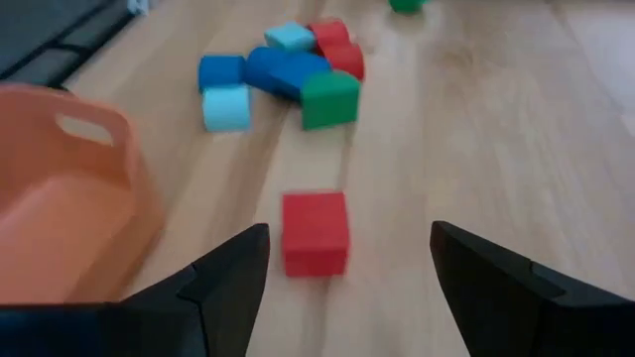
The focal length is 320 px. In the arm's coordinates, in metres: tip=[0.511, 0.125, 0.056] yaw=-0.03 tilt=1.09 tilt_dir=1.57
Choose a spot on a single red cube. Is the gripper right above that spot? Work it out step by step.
Single red cube: at (315, 233)
Spot straight below the gripper: (348, 297)
Error right in the picture ≈ -0.014 m
Error up in the picture ≈ 0.016 m
Picture right, in the arm's axes = (cos(yaw), sin(yaw)) = (cos(-0.03), sin(-0.03)) = (1.000, -0.030)
Picture up, in the arm's axes = (-sin(yaw), cos(yaw)) = (0.030, 1.000)
Move = error right × picture right + error up × picture up = -0.014 × (1.000, -0.030) + 0.016 × (0.030, 1.000) = (-0.014, 0.016) m
Target = tip + move = (0.511, 0.125) + (-0.014, 0.016) = (0.497, 0.141) m
Length of the move = √((-0.014)² + 0.016²) = 0.021 m
Lined up (within 0.02 m)? 0.021 ≥ 0.02, so no
